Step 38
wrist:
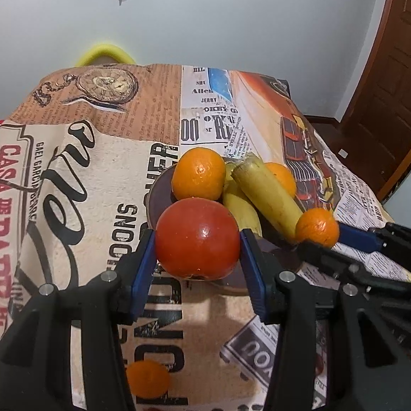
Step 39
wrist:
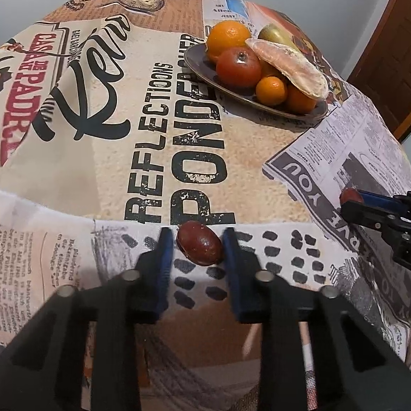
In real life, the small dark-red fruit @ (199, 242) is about 3.1 centimetres long.
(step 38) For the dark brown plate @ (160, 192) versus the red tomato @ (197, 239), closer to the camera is the red tomato.
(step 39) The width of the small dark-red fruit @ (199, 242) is 2.1 centimetres.
